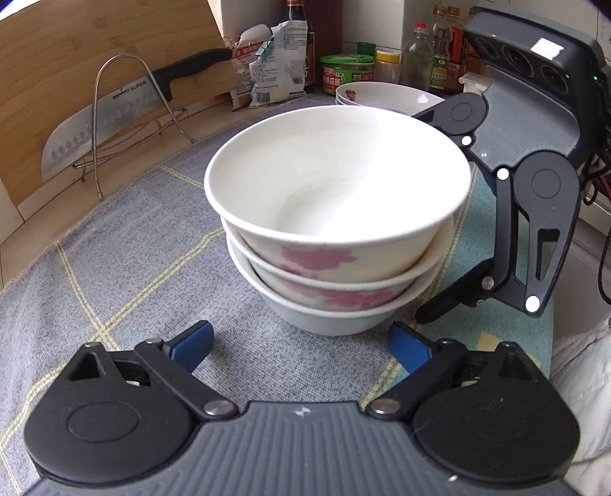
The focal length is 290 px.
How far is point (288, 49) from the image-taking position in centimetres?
39.5

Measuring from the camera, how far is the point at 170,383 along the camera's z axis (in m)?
0.069

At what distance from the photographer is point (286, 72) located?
415mm

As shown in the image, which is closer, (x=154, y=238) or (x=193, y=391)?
(x=193, y=391)

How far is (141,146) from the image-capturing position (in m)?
0.350

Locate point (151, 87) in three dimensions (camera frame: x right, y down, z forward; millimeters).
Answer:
(-183, -204, 265)

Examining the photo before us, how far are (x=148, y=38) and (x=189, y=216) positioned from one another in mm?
273

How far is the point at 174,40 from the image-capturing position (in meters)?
0.275

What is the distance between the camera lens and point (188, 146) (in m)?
0.332

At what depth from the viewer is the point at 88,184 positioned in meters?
0.293

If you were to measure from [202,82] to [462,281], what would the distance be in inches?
15.23

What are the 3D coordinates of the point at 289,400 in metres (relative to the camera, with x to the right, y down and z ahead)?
(-0.006, 0.071, 0.128)

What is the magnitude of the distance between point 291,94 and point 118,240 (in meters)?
0.380

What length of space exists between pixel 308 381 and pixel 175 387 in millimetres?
82

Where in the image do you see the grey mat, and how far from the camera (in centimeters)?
[126, 260], 19.4 centimeters

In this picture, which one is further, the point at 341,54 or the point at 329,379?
the point at 341,54

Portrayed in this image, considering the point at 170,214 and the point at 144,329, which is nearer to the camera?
the point at 144,329

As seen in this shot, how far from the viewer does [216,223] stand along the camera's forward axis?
8.66 inches
